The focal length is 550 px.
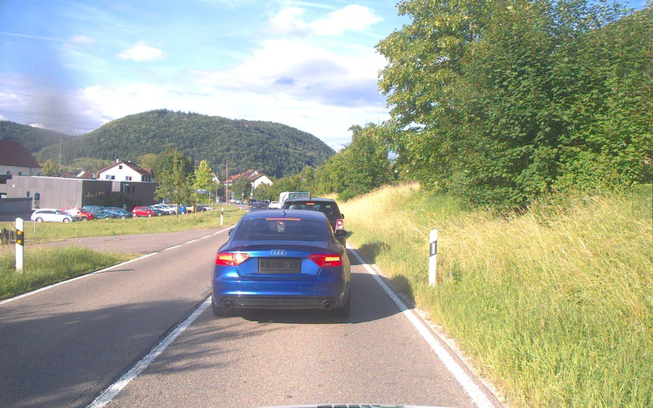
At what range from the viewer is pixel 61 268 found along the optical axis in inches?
422

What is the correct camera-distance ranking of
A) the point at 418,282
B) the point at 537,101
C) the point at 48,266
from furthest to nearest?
the point at 537,101 → the point at 48,266 → the point at 418,282

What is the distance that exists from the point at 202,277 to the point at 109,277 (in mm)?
1781

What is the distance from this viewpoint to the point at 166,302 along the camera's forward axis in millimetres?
8236

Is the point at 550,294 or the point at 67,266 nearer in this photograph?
the point at 550,294

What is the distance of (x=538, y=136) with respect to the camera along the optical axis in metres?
16.2

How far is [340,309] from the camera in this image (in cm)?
701

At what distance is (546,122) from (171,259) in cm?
1092

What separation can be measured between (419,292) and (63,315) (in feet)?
17.4

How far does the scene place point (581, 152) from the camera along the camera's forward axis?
16085 millimetres

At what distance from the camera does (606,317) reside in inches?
246

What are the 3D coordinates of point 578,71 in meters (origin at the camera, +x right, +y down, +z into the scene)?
(7.11, -3.55, 15.84)

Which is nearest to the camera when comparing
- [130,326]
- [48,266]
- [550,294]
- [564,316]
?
[564,316]

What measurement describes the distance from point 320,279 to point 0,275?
5.97m

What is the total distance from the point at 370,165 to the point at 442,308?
1991 inches

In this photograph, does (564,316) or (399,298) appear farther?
(399,298)

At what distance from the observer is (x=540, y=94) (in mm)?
16116

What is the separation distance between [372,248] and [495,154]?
5.40 metres

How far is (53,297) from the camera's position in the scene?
848 cm

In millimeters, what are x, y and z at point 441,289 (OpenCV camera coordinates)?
(1807, 1381, 9001)

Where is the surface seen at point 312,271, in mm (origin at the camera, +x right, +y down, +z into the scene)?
(-229, 803, 6538)

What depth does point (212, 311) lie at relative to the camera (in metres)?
7.69
